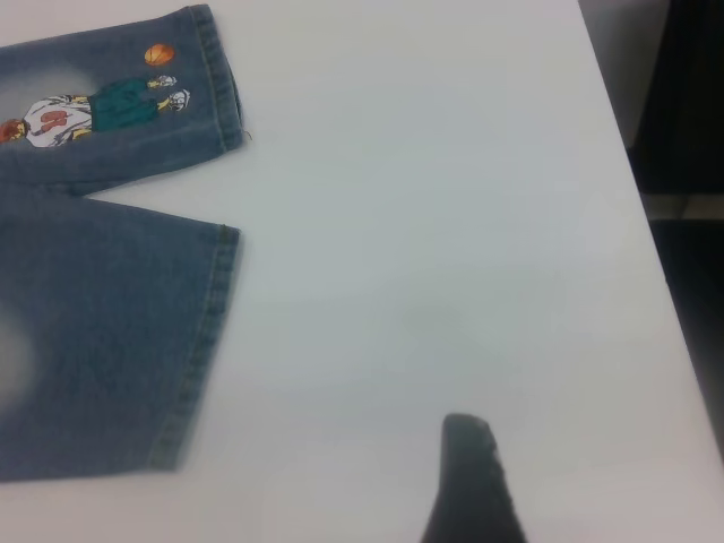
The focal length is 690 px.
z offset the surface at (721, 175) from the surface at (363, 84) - 0.351 metres
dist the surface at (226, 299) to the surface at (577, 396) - 0.245 metres
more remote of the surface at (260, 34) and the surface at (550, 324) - the surface at (260, 34)
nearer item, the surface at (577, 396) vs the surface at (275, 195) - the surface at (577, 396)
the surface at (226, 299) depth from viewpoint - 0.492 metres
